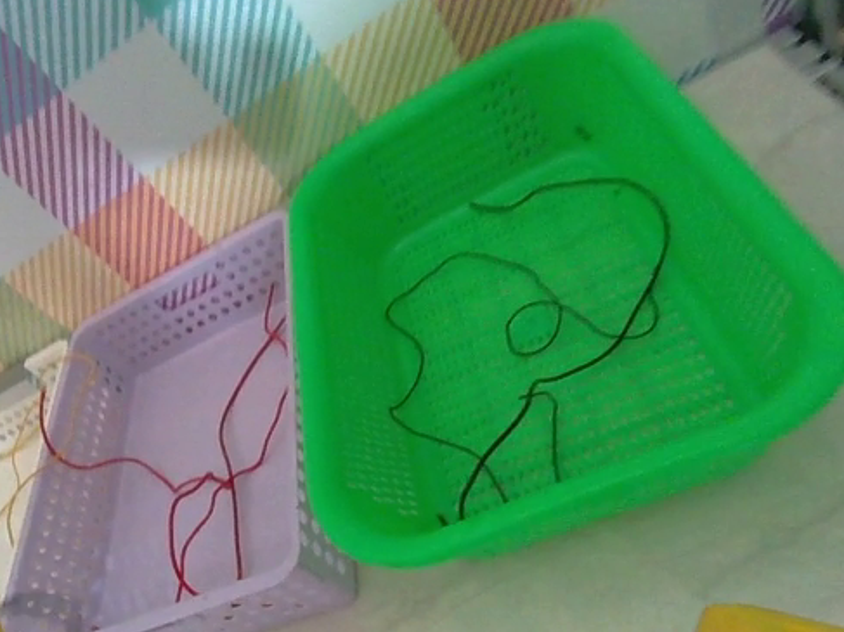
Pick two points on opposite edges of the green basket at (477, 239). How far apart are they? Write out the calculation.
True size ≈ 26.6 cm
Edges: (306, 449), (753, 174)
Size in the image = √((753 − 306)² + (449 − 174)²) = 525 px
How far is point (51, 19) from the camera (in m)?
0.469
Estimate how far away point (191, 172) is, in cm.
56.5
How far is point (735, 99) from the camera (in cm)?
49.2
